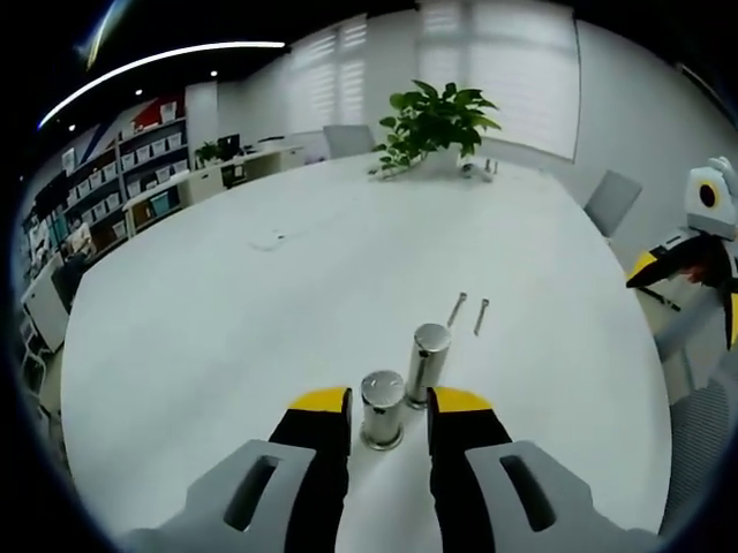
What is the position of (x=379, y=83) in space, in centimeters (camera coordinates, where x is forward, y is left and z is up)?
(215.9, 6.0, 232.8)

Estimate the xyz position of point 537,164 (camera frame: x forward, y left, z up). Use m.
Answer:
(1.770, -1.438, 1.111)

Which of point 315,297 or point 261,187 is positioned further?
point 261,187

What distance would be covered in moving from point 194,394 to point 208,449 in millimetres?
53

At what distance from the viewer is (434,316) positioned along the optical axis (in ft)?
0.75

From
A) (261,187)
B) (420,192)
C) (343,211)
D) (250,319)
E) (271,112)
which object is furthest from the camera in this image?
(271,112)

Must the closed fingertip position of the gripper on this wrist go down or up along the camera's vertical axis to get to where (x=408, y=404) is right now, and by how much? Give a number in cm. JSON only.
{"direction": "down", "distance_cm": 2.6}

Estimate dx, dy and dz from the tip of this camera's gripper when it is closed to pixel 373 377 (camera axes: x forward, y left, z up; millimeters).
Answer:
(-13, 9, 16)

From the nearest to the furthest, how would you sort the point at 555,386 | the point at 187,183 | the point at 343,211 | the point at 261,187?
the point at 555,386, the point at 343,211, the point at 261,187, the point at 187,183

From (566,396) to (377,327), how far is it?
0.18 metres

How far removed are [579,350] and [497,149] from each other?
2.39 metres

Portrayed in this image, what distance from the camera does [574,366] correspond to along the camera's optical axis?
0.17m

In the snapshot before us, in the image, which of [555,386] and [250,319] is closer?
[555,386]

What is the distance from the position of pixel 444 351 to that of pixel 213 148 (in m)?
3.42

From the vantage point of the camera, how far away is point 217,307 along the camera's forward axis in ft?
0.74

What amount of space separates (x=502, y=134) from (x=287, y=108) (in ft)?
10.88

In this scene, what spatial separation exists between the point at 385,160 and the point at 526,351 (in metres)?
0.66

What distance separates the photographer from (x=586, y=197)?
5.288ft

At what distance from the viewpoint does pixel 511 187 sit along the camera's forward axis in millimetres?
766

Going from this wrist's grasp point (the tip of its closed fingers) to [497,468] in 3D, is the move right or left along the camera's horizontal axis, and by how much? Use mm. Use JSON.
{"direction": "right", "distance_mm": 28}

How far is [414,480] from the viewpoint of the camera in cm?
10.9

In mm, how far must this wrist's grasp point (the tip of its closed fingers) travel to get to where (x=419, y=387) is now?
31

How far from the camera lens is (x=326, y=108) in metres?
2.71

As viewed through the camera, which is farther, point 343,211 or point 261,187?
point 261,187

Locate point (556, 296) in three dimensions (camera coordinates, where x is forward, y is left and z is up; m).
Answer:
(0.251, -0.214, -0.018)

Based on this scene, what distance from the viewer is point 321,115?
9.223 feet

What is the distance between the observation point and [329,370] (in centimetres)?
17.6
